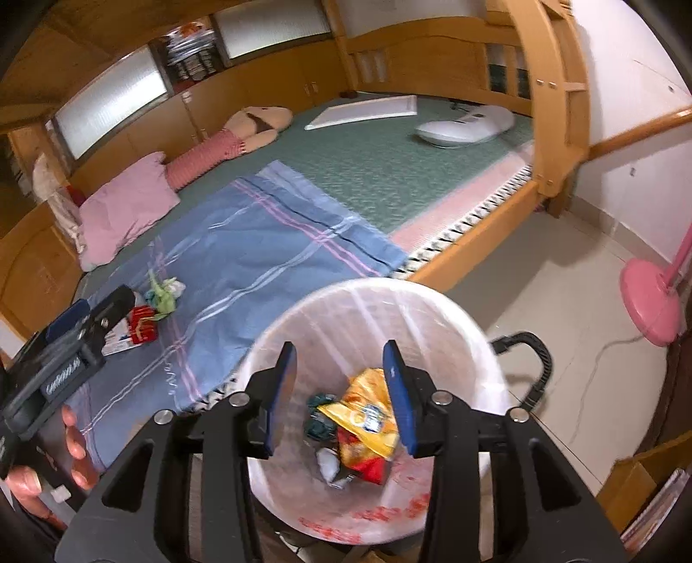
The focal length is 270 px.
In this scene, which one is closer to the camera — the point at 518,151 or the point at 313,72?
the point at 518,151

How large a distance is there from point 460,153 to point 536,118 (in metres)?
0.242

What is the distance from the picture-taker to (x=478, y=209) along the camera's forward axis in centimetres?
46.9

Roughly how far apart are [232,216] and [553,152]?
0.829 m

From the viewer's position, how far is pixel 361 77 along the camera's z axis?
1.406m

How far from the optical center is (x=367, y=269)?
0.412m

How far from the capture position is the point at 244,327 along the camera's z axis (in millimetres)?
389

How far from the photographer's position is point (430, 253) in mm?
435

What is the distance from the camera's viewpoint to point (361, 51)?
121.1 cm

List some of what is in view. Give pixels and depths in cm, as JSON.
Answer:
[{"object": "yellow snack bag", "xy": [368, 416], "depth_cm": 30.3}, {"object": "white-lined bin", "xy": [433, 321], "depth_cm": 28.2}]

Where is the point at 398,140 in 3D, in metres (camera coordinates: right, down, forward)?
(0.175, -0.444, 0.746)

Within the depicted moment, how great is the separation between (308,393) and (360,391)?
0.081 metres

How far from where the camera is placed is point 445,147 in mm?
640

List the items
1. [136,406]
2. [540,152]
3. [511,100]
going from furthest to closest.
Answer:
1. [511,100]
2. [540,152]
3. [136,406]

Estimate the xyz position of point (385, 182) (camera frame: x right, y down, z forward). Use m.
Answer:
(0.097, -0.225, 0.578)

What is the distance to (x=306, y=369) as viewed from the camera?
353 mm

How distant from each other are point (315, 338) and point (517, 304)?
2.112ft

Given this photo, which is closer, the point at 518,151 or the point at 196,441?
the point at 196,441
